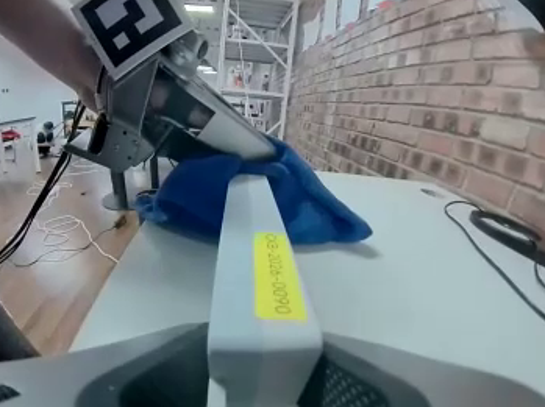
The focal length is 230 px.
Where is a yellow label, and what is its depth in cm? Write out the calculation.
Location: (277, 278)
Opposite edges: (255, 277), (298, 276)
Size in pixels = sqrt((298 - 255)^2 + (277 - 276)^2) = 43 px
True size: about 1.8 cm
Distance = focal length * true size / size in pixels = 230 * 1.8 / 43 = 9.6 cm
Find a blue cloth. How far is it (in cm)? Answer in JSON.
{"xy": [189, 203], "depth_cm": 19.5}
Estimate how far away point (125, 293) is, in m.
0.130
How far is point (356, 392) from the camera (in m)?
0.062
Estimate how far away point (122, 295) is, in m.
0.128
